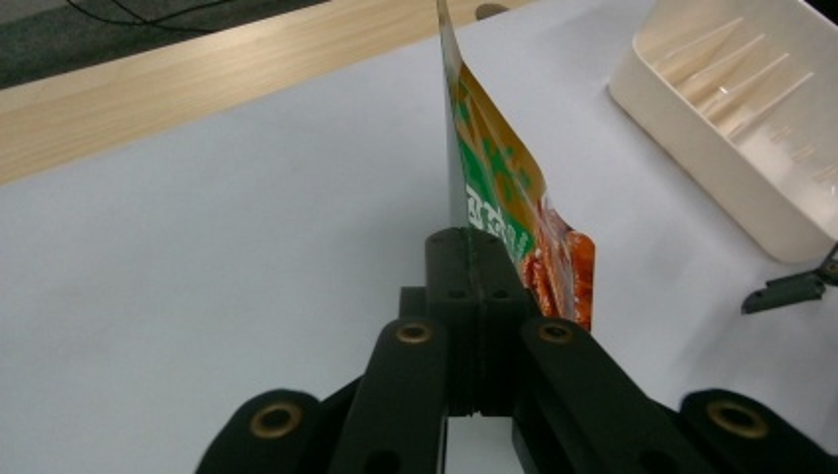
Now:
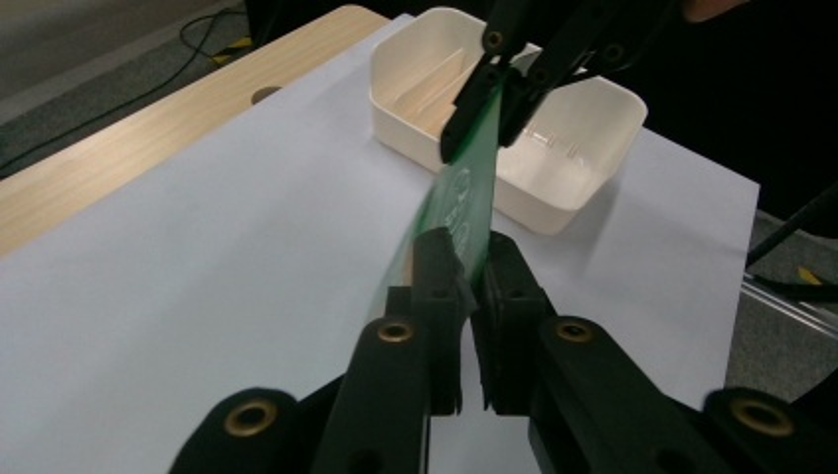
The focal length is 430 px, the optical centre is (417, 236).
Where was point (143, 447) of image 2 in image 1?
[350, 341]
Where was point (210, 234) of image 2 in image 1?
[431, 143]
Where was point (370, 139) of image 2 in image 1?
[601, 92]
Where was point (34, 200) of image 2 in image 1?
[262, 55]
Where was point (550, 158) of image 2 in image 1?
[794, 175]
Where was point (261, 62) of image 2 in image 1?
out of view
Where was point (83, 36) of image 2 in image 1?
out of view
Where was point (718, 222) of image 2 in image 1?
out of view
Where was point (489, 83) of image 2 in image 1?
moved
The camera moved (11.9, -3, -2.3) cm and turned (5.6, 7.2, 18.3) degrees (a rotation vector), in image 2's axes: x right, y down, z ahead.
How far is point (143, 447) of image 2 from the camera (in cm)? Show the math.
In image 1: (350, 341)
Lens distortion: small
With the camera's turn undone = (350, 341) rotated by (-5.6, -7.2, -18.3) degrees = (337, 415)
Parallax in x = 337 - 143 = 194 px
Pixels from centre = 337 - 417 = -80 px
Depth = (focal length × move right - pixels from centre × move ahead) / parallax = (430 × 11.9 - (-80) × (-2.3)) / 194 = (5117 - 184) / 194 = 4933 / 194 = 25.4 cm
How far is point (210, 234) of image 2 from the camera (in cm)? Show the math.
In image 1: (431, 143)
Lens distortion: small
With the camera's turn undone = (431, 143) rotated by (-5.6, -7.2, -18.3) degrees = (355, 194)
Parallax in x = 355 - 210 = 145 px
Pixels from centre = 355 - 417 = -62 px
Depth = (focal length × move right - pixels from centre × move ahead) / parallax = (430 × 11.9 - (-62) × (-2.3)) / 145 = (5117 - 142.6) / 145 = 4974.4 / 145 = 34.3 cm
